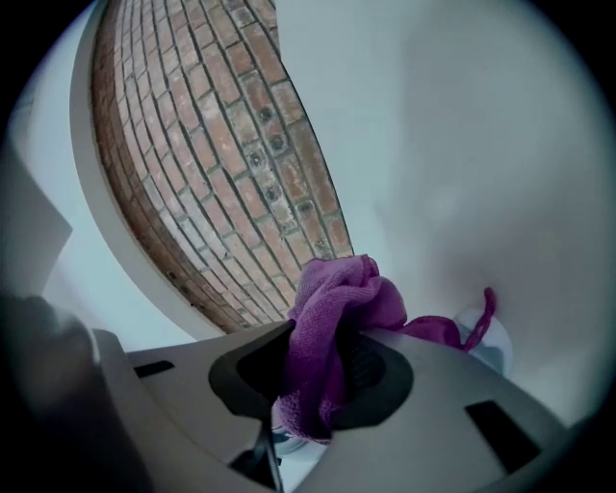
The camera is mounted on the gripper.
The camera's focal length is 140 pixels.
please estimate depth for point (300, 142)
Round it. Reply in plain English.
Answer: Along the camera's viewing axis, point (300, 142) is 0.30 metres out.
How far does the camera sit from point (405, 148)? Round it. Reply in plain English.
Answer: The z-distance from the camera to point (405, 148) is 0.10 metres.
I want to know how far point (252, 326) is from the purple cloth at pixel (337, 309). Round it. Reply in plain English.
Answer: The distance from point (252, 326) to the purple cloth at pixel (337, 309) is 0.70 metres.
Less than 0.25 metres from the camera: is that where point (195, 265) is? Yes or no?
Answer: no
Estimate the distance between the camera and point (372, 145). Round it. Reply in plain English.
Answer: The camera's distance to point (372, 145) comes out to 0.14 metres.
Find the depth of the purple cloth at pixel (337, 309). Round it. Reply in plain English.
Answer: In this image, the depth of the purple cloth at pixel (337, 309) is roughly 0.08 metres.
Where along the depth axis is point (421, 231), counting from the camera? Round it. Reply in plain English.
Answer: In camera coordinates, point (421, 231) has a depth of 0.14 metres.
